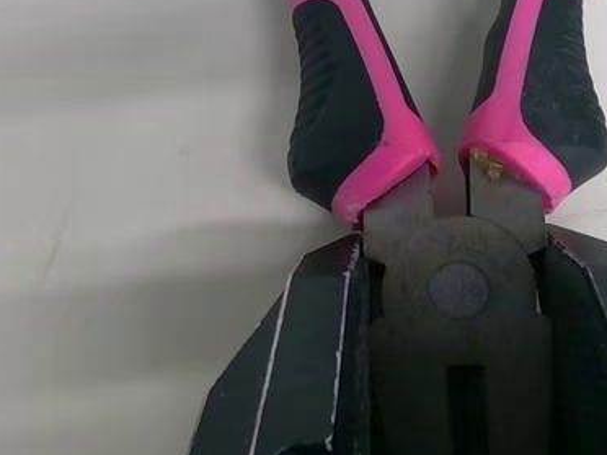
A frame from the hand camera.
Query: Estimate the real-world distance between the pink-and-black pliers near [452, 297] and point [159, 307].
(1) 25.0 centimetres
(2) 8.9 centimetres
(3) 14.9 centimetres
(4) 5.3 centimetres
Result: 4
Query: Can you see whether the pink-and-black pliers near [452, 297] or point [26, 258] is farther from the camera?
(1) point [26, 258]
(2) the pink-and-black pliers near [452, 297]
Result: 1
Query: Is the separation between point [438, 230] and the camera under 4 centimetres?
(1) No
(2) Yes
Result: 1
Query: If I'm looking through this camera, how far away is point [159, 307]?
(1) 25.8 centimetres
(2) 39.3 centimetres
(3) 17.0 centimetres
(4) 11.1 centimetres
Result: 4
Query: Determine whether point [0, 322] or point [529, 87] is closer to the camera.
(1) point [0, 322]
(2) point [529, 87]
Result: 2
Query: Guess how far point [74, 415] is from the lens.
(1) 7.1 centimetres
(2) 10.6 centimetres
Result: 2
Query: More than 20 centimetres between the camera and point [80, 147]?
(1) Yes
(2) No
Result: 2
